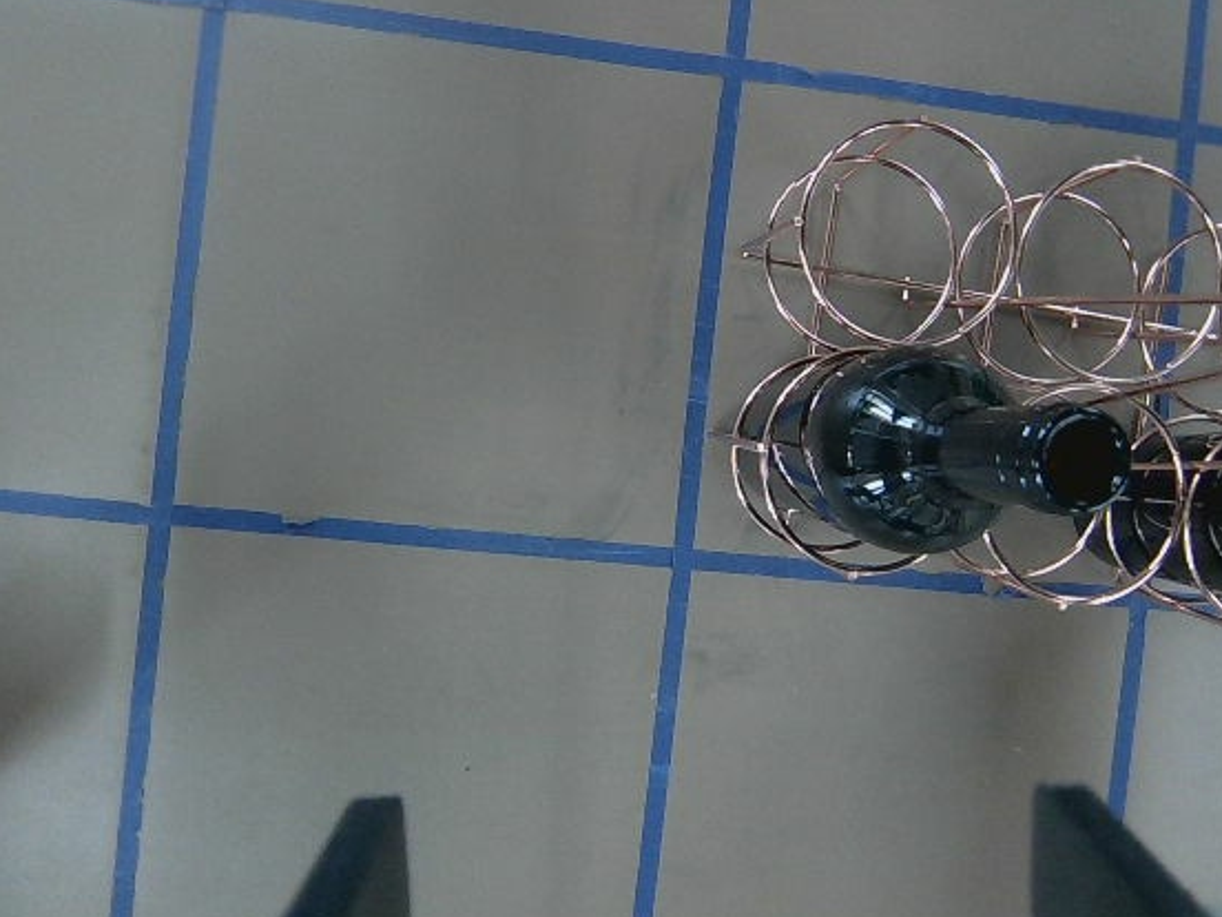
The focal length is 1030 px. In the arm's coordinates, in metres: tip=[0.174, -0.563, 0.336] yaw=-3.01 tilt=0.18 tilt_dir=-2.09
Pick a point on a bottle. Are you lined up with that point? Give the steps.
Bottle: at (904, 444)
Where the gripper would land: (588, 578)
Offset right in the picture ~ 0.091 m
Offset up in the picture ~ 0.059 m
Picture right, in the arm's axes = (cos(yaw), sin(yaw)) = (cos(-3.01), sin(-3.01)) = (-0.991, -0.131)
Picture up, in the arm's axes = (-sin(yaw), cos(yaw)) = (0.131, -0.991)
Move = offset right * picture right + offset up * picture up = 0.091 * (-0.991, -0.131) + 0.059 * (0.131, -0.991) = (-0.082, -0.070) m
New position = tip + move = (0.174, -0.563) + (-0.082, -0.070) = (0.092, -0.633) m
Distance to move = sqrt((-0.082)**2 + (-0.070)**2) = 0.108 m
Lined up (within 0.02 m)? 0.108 >= 0.02, so no
